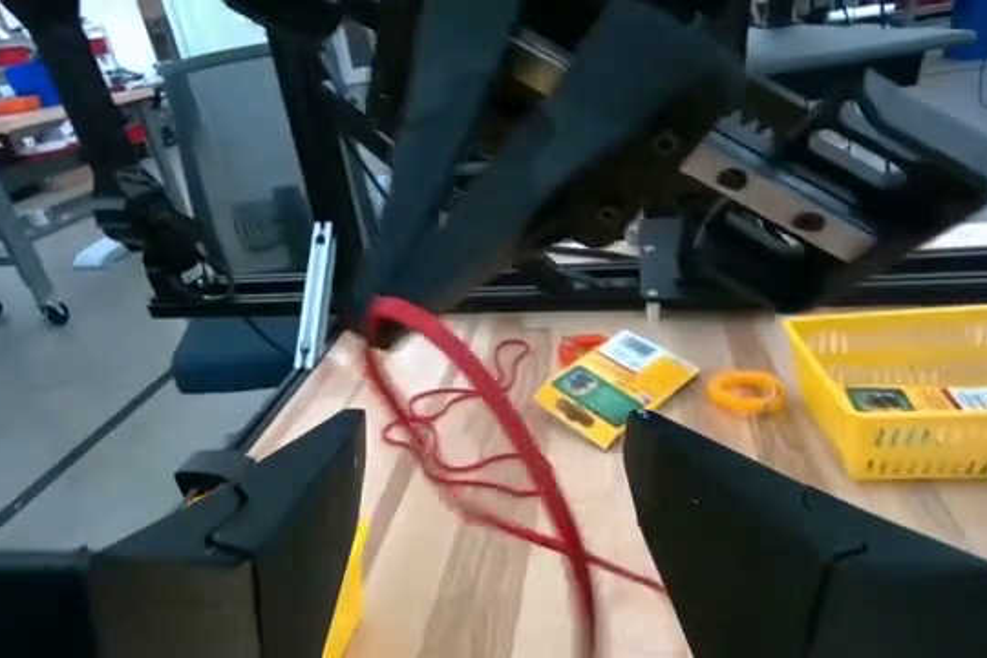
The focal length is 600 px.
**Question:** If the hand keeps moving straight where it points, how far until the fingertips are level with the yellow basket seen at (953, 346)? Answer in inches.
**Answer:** 10.5 in

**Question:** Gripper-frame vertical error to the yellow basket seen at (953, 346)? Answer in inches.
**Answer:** down by 3.6 in

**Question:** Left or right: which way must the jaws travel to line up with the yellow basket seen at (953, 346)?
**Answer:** right

